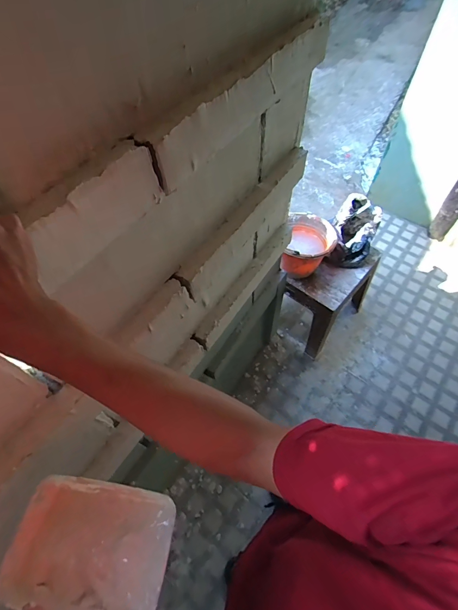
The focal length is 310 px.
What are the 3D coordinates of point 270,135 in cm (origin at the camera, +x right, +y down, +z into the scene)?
(8.9, -36.7, 67.7)

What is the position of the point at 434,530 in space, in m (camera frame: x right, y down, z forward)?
(0.122, 0.134, 0.187)

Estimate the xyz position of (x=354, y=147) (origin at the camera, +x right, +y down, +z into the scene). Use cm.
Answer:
(98.5, -123.6, 245.3)

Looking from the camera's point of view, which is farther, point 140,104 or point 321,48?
point 321,48

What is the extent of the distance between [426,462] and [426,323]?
1.742 meters

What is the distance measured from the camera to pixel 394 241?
1982 mm

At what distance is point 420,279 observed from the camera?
185.7cm

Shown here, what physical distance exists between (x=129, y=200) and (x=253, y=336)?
4.121 ft

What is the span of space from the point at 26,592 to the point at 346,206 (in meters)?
1.391

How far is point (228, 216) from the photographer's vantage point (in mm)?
677

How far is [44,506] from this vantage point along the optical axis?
36.0 cm

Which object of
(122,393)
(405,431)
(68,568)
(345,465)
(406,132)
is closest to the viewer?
(345,465)

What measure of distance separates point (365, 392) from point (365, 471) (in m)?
1.472

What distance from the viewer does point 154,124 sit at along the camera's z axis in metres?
0.410

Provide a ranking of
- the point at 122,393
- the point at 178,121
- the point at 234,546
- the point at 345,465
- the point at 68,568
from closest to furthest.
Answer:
the point at 345,465, the point at 122,393, the point at 68,568, the point at 178,121, the point at 234,546

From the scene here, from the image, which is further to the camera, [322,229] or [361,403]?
[361,403]

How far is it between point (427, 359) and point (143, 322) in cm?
157.6

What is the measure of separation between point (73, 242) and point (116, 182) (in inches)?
3.37

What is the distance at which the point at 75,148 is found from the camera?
1.124ft

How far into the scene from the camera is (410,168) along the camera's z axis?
175.7cm

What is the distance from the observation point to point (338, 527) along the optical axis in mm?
235

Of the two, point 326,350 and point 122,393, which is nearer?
point 122,393

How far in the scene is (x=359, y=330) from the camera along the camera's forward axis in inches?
67.76
